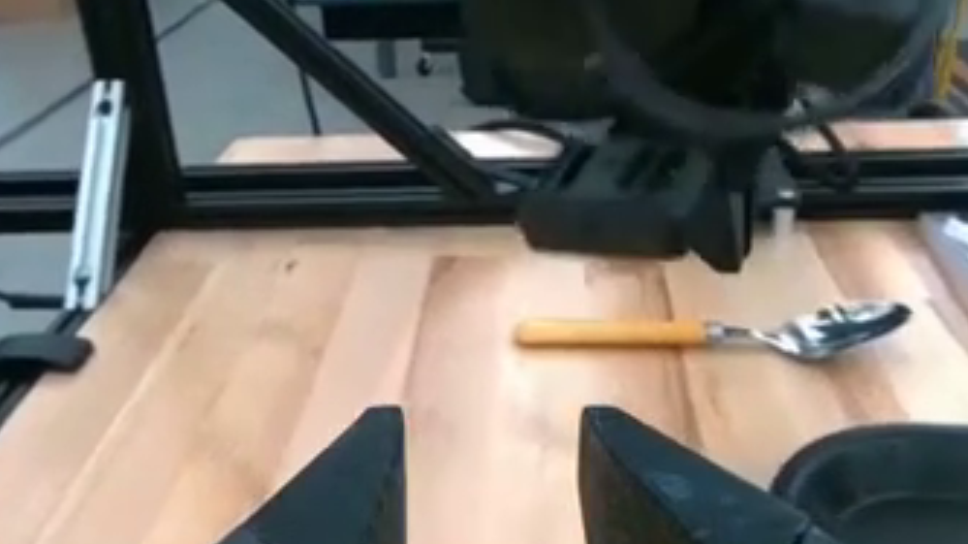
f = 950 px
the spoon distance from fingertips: 40.5cm
